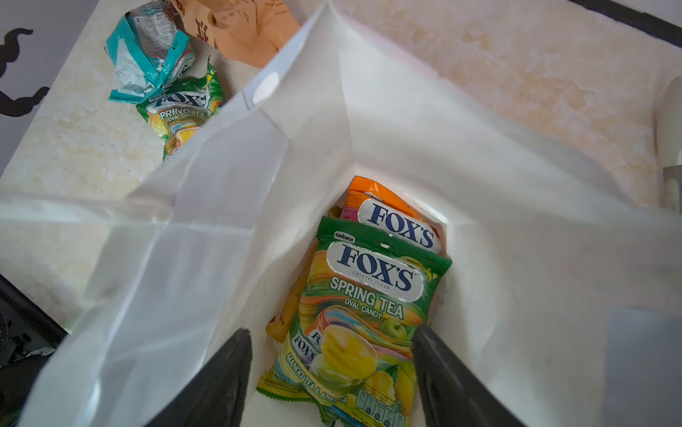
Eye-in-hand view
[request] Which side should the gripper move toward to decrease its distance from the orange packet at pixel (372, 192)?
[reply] right
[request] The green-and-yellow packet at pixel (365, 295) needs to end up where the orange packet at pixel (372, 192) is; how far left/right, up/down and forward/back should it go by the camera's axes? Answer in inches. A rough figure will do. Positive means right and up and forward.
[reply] [+1, +4, +2]
